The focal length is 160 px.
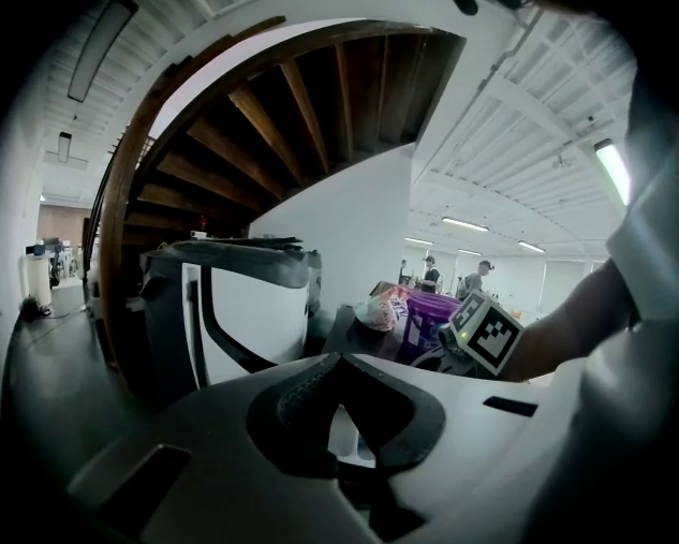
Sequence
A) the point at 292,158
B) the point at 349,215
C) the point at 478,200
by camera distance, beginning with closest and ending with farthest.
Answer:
the point at 292,158
the point at 349,215
the point at 478,200

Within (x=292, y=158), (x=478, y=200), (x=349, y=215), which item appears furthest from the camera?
(x=478, y=200)

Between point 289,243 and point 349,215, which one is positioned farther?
point 349,215

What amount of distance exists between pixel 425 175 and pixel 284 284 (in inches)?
102.58

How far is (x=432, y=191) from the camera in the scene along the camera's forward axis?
2.563 m

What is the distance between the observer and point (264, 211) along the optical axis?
1.670 meters

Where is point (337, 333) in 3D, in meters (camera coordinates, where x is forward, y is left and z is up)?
(0.525, 0.007, -0.206)

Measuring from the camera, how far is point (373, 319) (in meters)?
0.553

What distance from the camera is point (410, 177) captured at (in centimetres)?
156.2

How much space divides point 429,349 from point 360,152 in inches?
72.95

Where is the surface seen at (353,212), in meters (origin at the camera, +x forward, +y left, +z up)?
(1.631, -0.145, 0.614)

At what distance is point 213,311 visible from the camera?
16.00 inches

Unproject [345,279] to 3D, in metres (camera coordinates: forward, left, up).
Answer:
(1.717, -0.068, -0.080)

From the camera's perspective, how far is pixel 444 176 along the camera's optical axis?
6.719 ft

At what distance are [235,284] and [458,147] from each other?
2494mm

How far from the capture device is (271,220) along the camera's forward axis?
169.7cm

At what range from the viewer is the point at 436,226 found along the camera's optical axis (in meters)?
3.705

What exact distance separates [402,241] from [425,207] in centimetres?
239.2

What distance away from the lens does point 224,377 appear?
41.5 centimetres

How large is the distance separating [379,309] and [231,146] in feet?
4.228

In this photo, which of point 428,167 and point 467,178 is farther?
point 467,178

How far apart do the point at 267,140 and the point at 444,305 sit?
1291 mm

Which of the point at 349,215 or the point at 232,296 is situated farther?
the point at 349,215
